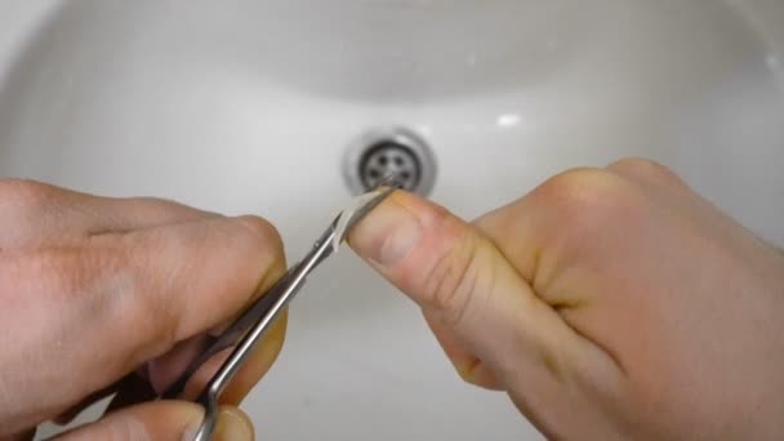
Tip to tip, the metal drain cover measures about 6 cm.
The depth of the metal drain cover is 77 cm.
